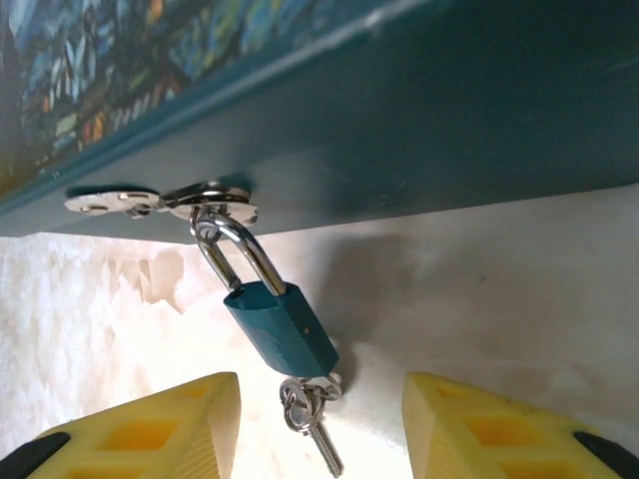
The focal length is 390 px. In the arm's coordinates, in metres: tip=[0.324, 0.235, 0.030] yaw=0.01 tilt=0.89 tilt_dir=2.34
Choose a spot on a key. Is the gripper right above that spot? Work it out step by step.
Key: pixel (323, 446)
Where the gripper would land: (365, 380)
Error right in the image ≈ -0.014 m
Error up in the image ≈ -0.020 m
Image right, in the arm's axes = (cos(yaw), sin(yaw)) = (cos(0.01), sin(0.01)) = (1.000, 0.010)
Image up, in the arm's axes = (-sin(yaw), cos(yaw)) = (-0.010, 1.000)
Move = error right × image right + error up × image up = -0.014 × (1.000, 0.010) + (-0.020) × (-0.010, 1.000) = (-0.014, -0.020) m
Goal = tip + move = (0.324, 0.235) + (-0.014, -0.020) = (0.310, 0.215) m
Distance to move = √((-0.014)² + (-0.020)²) = 0.024 m
Lined up (within 0.02 m)? 0.024 ≥ 0.02, so no
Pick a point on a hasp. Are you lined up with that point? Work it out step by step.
Hasp: pixel (165, 200)
Where the gripper would land: (365, 380)
Error right in the image ≈ -0.005 m
Error up in the image ≈ 0.040 m
Image right, in the arm's axes = (cos(yaw), sin(yaw)) = (cos(0.01), sin(0.01)) = (1.000, 0.010)
Image up, in the arm's axes = (-sin(yaw), cos(yaw)) = (-0.010, 1.000)
Move = error right × image right + error up × image up = -0.005 × (1.000, 0.010) + 0.040 × (-0.010, 1.000) = (-0.005, 0.040) m
Goal = tip + move = (0.324, 0.235) + (-0.005, 0.040) = (0.319, 0.275) m
Distance to move = √((-0.005)² + 0.040²) = 0.040 m
Lined up (within 0.02 m)? 0.040 ≥ 0.02, so no
